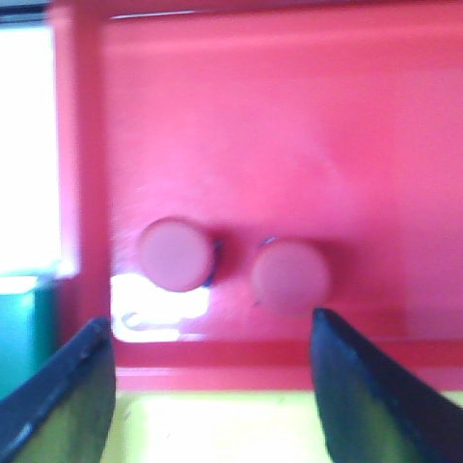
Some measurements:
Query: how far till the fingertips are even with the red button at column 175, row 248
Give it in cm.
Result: 10.7 cm more.
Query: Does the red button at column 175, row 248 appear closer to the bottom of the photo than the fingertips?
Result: No.
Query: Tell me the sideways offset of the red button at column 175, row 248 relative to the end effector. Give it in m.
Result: About 0.019 m to the left, I think.
